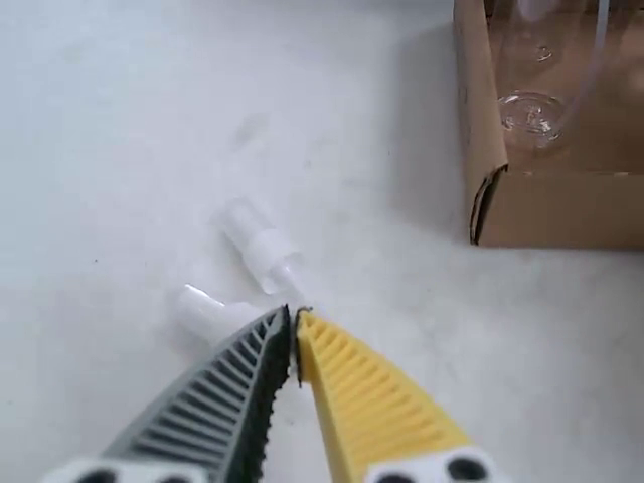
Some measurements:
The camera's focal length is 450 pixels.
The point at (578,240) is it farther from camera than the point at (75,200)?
Nope

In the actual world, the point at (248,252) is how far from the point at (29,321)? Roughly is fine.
0.10 meters

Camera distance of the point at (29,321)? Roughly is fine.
0.20 meters

